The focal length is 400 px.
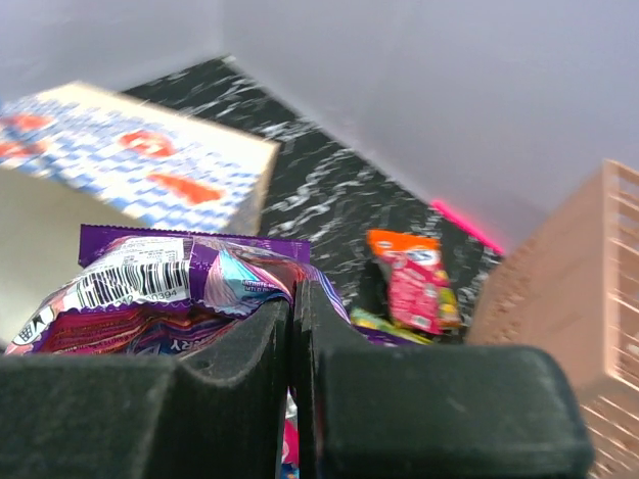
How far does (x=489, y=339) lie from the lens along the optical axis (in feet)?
1.725

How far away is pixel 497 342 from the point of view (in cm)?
49.7

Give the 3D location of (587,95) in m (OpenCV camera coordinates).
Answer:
(0.378, -0.204, 0.564)

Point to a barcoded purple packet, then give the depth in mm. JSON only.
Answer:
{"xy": [185, 284], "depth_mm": 134}

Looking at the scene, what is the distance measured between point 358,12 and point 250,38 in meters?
0.268

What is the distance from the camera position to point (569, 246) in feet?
1.479

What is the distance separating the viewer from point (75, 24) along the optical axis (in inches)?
25.16

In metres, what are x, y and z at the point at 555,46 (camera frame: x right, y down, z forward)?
(0.329, -0.269, 0.557)

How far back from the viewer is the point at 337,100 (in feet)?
2.641

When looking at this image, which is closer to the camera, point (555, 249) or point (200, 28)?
point (555, 249)

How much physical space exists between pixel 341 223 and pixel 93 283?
57.5 centimetres

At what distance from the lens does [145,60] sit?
2.581 ft

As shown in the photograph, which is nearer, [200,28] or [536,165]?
[536,165]

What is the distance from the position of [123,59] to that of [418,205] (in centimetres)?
61.9

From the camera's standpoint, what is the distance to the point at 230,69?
35.07 inches

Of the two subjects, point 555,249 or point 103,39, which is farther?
point 103,39

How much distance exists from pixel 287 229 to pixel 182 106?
0.341 meters

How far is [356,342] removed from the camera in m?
0.084
